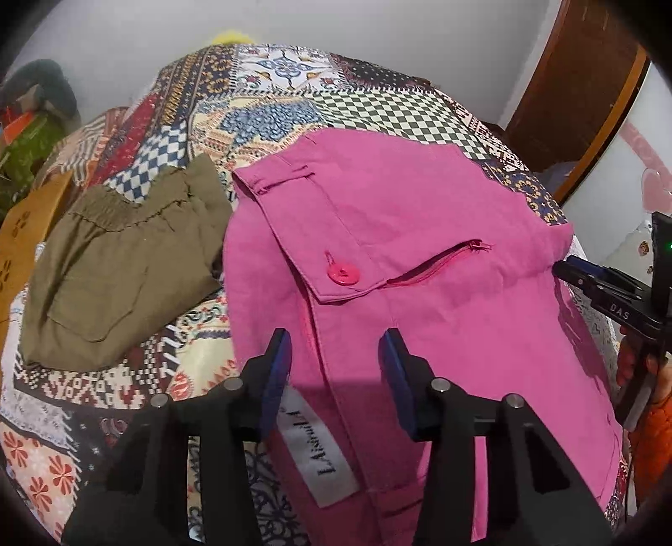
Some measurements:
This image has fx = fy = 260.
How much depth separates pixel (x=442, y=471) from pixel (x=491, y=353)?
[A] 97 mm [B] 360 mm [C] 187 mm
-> A
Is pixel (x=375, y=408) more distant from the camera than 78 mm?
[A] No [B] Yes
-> B
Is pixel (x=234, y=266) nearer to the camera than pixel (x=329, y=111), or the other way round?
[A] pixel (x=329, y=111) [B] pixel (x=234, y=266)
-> B
